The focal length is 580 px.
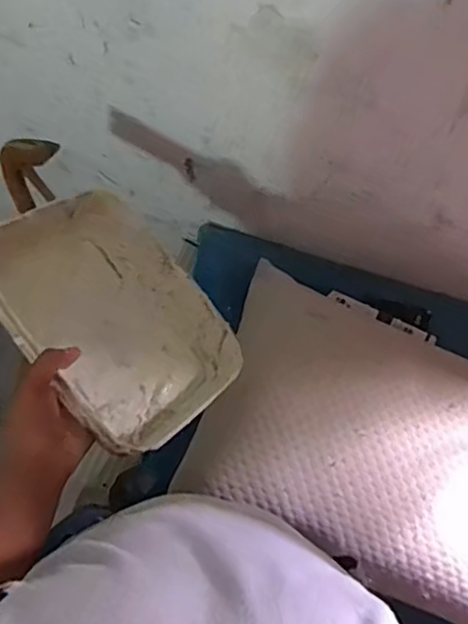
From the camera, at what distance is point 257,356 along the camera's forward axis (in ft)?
2.58

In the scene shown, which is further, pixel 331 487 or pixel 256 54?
pixel 331 487

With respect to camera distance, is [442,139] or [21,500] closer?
[21,500]

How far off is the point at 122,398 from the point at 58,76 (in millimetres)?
395

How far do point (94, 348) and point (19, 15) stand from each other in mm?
368

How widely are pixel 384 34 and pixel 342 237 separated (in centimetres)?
40.8

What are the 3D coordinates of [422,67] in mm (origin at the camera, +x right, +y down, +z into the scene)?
(176, -227, 516)

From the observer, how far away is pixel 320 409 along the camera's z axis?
736 millimetres

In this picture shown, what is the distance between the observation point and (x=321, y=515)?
710 mm

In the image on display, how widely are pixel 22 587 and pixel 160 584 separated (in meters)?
0.07

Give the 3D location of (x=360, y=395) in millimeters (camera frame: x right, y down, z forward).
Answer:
(162, 105, 752)

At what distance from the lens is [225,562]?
346 mm

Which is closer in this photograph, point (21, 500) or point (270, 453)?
point (21, 500)

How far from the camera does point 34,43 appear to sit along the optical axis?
2.113 ft

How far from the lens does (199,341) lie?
2.293ft

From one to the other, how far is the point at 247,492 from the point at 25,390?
308 millimetres

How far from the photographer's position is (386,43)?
502 mm

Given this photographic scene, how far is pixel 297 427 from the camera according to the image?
72.6cm

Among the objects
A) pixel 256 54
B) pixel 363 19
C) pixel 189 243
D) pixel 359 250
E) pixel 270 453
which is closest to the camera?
pixel 363 19

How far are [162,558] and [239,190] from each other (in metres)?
0.58

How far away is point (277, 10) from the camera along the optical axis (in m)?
0.50

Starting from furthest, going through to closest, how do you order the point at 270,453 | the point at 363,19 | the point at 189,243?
the point at 189,243
the point at 270,453
the point at 363,19

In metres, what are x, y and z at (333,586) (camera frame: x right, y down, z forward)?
(0.055, 0.149, 0.334)
